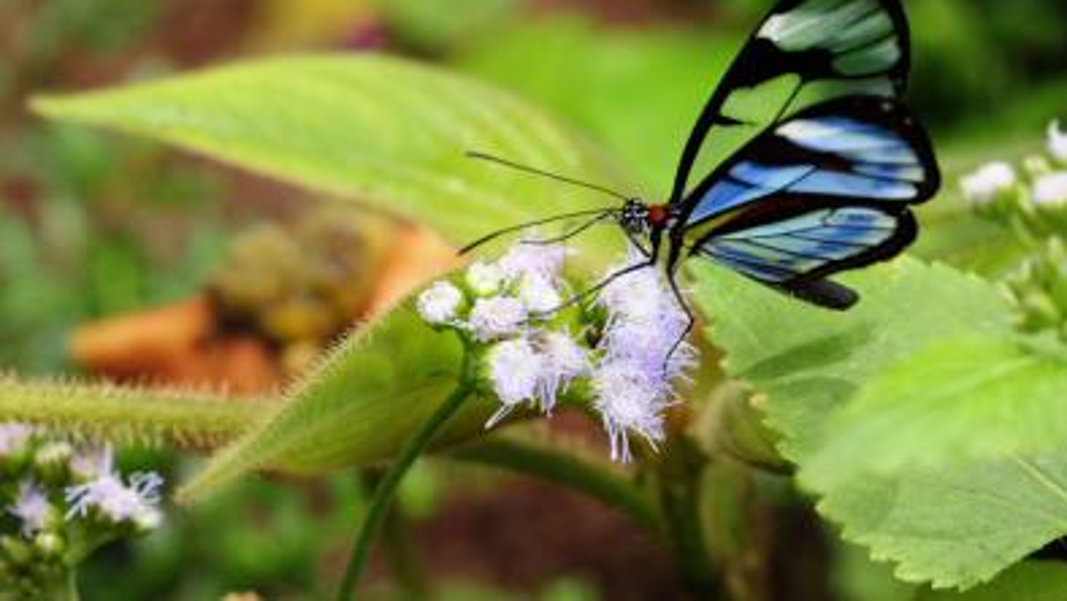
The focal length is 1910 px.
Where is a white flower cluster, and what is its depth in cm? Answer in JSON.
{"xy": [561, 355], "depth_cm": 17.3}
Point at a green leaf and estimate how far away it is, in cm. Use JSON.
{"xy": [366, 136], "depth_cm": 23.5}
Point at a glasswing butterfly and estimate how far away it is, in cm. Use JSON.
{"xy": [800, 147], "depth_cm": 17.8}
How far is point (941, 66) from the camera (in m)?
0.299
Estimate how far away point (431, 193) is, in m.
0.231
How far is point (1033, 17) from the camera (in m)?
0.310
